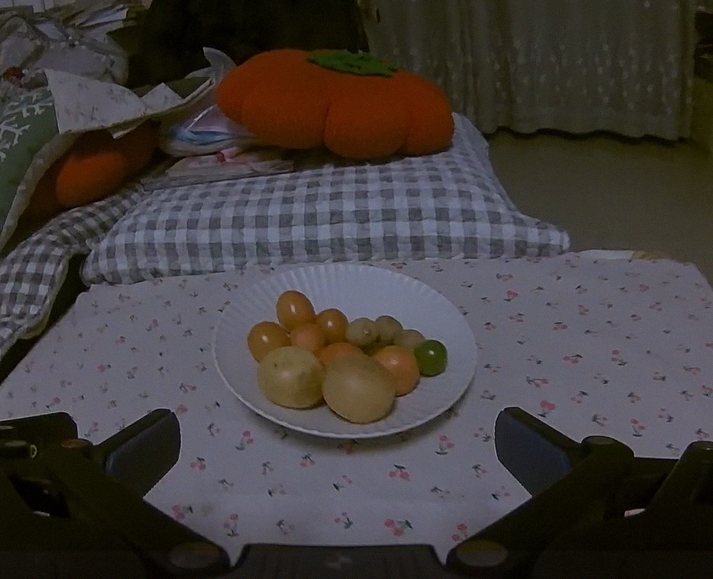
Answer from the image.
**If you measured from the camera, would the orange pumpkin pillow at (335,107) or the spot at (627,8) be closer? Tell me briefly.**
The closer one is the orange pumpkin pillow at (335,107).

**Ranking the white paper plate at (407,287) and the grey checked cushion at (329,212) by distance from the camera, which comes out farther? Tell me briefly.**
The grey checked cushion, I'd say.

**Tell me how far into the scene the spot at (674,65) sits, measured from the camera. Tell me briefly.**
Estimated at 66.9 in.

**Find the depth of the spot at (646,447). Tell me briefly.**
Its depth is about 11.8 in.

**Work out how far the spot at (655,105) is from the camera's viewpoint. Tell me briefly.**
It's 71.9 in away.

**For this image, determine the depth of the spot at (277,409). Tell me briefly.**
Close to 13.1 in.

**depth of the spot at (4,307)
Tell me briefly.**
That's 20.6 in.

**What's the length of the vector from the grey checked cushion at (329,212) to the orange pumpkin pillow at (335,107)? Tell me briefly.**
roughly 6.2 in

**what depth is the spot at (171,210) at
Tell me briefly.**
About 23.9 in.

